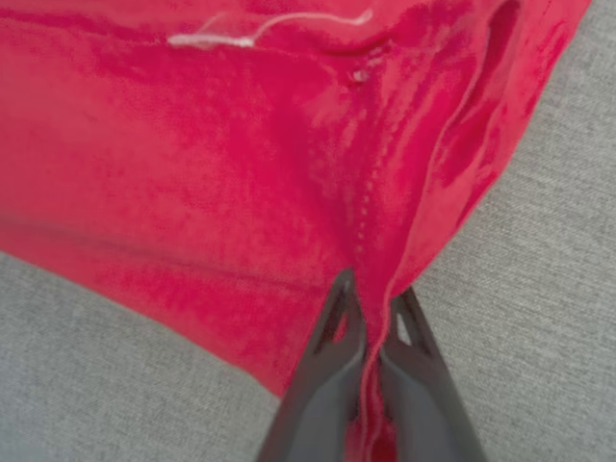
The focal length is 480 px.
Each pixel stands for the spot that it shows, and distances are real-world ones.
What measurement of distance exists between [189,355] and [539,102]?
14.1cm

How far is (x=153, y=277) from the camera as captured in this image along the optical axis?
0.160 m

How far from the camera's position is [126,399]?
0.548 ft

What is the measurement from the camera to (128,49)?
0.544 feet

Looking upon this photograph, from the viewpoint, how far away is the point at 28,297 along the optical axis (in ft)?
0.577

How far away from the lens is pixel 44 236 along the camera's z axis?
0.169 meters

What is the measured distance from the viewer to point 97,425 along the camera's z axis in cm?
17.0

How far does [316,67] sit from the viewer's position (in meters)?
0.150

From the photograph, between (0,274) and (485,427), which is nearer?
(485,427)

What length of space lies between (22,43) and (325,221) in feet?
0.411

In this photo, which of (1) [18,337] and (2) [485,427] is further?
(1) [18,337]

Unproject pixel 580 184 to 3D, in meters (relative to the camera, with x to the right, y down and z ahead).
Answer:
(0.085, -0.015, 0.140)

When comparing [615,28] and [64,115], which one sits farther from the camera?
[64,115]

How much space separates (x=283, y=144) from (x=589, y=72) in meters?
0.100

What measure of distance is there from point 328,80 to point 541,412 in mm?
121

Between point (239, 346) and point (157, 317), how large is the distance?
0.031 m

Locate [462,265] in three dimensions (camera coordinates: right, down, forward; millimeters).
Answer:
(48, 11, 145)

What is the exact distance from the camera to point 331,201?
0.140m

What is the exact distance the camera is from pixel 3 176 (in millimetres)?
170

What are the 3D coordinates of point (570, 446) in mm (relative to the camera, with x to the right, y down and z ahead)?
(79, 65, 135)

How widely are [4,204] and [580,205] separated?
0.626 ft
